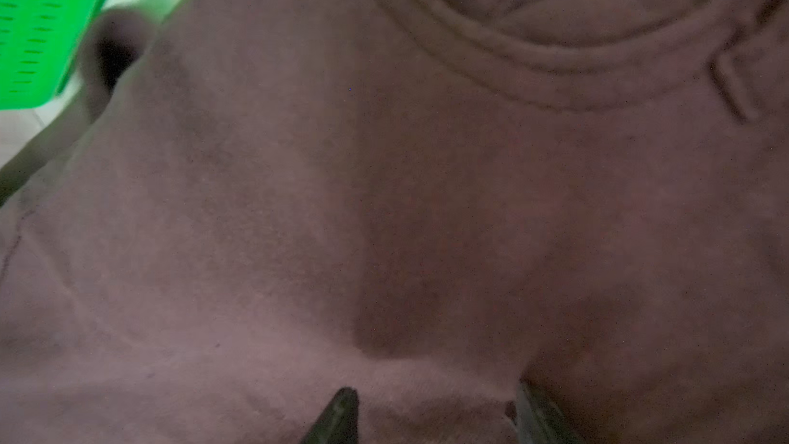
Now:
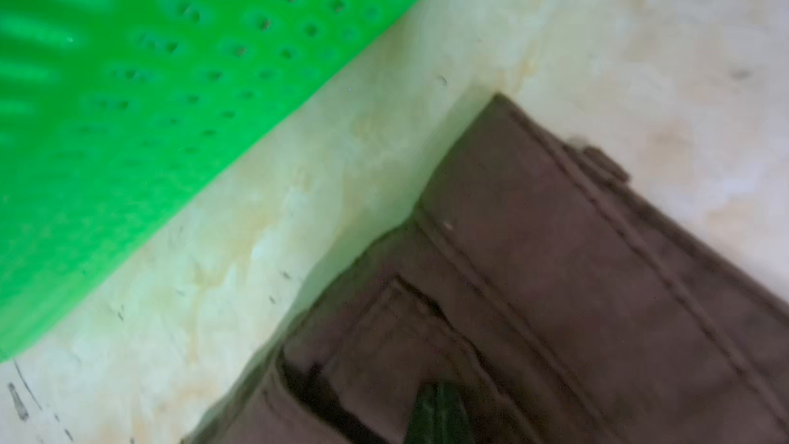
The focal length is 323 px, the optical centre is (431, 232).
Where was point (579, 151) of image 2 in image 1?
out of view
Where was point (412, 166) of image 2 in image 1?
out of view
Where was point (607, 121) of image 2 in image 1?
out of view
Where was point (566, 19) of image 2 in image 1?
out of view
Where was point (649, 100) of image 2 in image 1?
out of view
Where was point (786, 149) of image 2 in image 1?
out of view
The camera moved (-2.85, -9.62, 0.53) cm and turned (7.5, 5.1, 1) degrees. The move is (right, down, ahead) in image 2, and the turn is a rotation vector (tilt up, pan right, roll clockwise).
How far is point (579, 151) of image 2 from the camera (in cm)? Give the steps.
In image 1: out of view, so can't triangulate
Depth ~ 8.5 cm
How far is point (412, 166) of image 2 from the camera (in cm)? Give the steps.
In image 1: out of view, so can't triangulate
Depth ~ 10.1 cm
